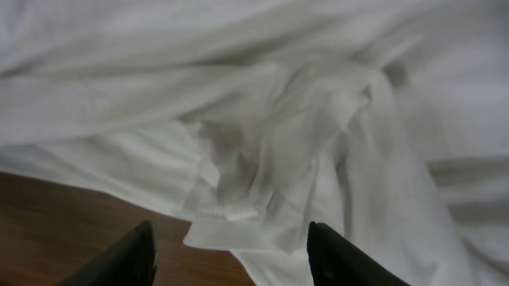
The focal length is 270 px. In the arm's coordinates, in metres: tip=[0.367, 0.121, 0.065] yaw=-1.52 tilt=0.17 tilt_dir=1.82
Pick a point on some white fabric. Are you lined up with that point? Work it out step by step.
White fabric: at (253, 105)
Going straight down, the gripper lands at: (259, 134)
Error right in the image ≈ -0.004 m
Error up in the image ≈ 0.018 m
Image right, in the arm's axes = (cos(yaw), sin(yaw)) = (cos(-1.52), sin(-1.52)) = (0.051, -0.999)
Image up, in the arm's axes = (-sin(yaw), cos(yaw)) = (0.999, 0.051)
Move = error right × image right + error up × image up = -0.004 × (0.051, -0.999) + 0.018 × (0.999, 0.051) = (0.018, 0.005) m
Target = tip + move = (0.367, 0.121) + (0.018, 0.005) = (0.385, 0.126) m
Distance to move = √(0.018² + 0.005²) = 0.019 m
Lined up (within 0.02 m)? 0.019 < 0.02, so yes
